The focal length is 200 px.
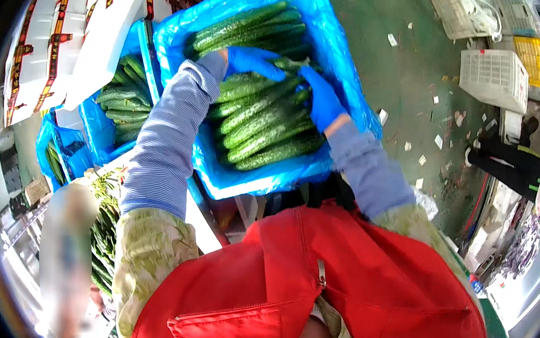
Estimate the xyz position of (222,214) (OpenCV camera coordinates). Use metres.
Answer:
(-0.227, 0.214, 0.891)

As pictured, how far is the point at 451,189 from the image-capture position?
126.6 centimetres

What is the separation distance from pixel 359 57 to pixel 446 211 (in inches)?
66.41

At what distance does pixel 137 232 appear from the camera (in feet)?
0.533

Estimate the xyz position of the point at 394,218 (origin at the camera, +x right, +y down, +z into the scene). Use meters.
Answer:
(0.171, 0.070, 0.228)

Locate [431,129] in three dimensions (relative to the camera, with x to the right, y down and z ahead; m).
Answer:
(1.239, -0.295, 1.115)

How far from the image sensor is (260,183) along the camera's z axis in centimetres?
43.6

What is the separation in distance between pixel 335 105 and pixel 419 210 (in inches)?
8.74

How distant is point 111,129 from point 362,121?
88.0 cm

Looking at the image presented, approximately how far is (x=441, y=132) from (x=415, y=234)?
1.539 m

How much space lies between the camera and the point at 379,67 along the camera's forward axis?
3.324ft

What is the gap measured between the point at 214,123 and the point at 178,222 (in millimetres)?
325

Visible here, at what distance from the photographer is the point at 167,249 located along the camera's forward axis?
0.536ft

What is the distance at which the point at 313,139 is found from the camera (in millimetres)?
433

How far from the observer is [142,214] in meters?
0.176

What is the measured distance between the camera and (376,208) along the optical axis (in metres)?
0.263

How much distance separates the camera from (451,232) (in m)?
1.405
